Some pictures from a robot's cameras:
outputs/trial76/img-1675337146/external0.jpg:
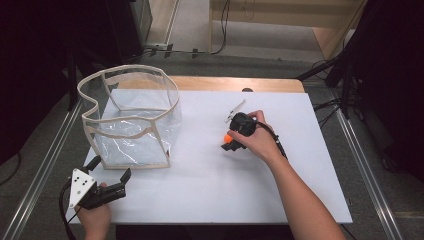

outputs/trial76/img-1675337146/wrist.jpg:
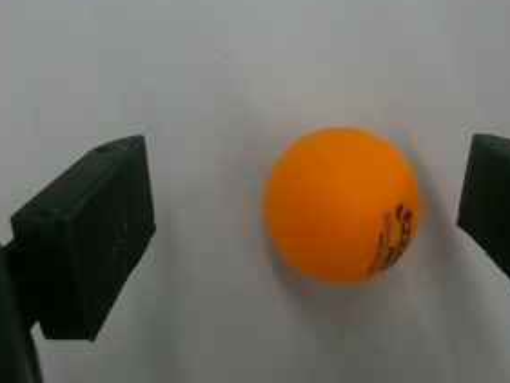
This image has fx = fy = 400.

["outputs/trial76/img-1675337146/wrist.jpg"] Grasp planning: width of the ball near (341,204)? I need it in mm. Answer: 38 millimeters
